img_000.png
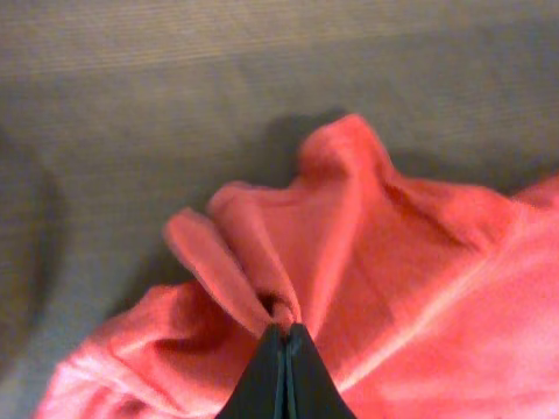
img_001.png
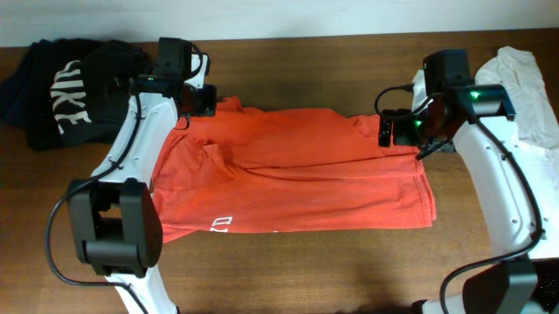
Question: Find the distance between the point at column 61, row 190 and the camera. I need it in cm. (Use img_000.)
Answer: Along the camera's viewing axis, the point at column 61, row 190 is 21.8 centimeters out.

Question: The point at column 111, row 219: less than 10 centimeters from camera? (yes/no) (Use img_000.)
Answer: no

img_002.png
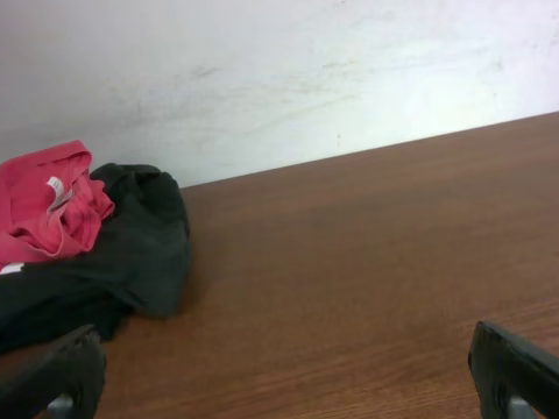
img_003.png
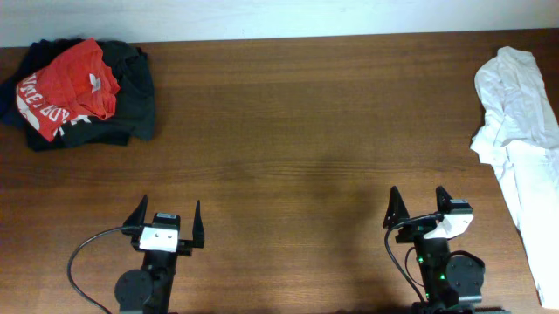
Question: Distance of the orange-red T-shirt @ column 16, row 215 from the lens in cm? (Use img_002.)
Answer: The orange-red T-shirt @ column 16, row 215 has a depth from the camera of 36.9 centimeters.

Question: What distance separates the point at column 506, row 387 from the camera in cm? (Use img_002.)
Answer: The range from the camera to the point at column 506, row 387 is 7.9 centimeters.

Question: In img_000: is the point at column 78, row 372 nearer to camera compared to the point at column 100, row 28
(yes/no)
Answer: yes

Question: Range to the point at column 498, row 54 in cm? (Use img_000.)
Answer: The distance between the lens and the point at column 498, row 54 is 22.6 centimeters.

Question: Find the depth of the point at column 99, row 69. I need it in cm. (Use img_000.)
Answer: The camera sees the point at column 99, row 69 at a depth of 22.3 centimeters.

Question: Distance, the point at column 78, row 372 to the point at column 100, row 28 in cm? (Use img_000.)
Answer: As the crow flies, the point at column 78, row 372 to the point at column 100, row 28 is 19.2 centimeters.

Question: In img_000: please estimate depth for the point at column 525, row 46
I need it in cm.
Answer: The depth at the point at column 525, row 46 is 22.6 centimeters.

